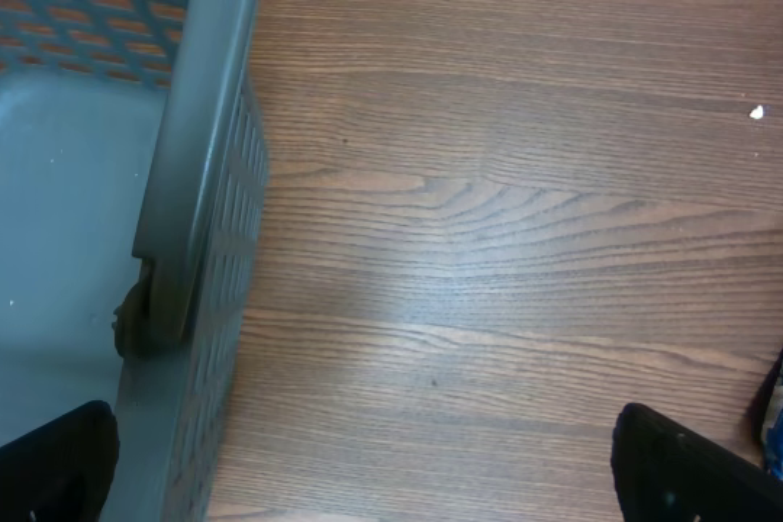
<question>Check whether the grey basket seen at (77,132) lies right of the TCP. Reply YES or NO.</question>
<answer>NO</answer>
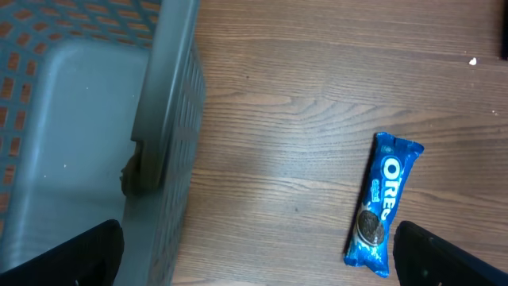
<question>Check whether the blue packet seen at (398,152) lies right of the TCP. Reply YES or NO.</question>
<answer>YES</answer>
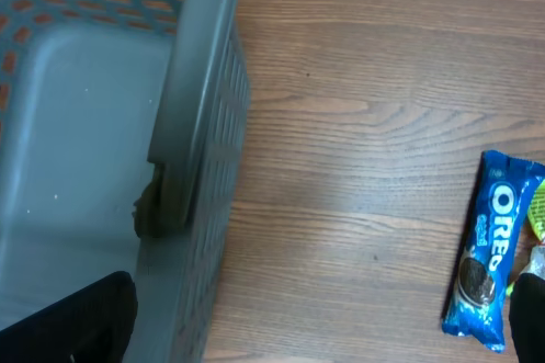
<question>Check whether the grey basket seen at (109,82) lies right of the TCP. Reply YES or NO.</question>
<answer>NO</answer>
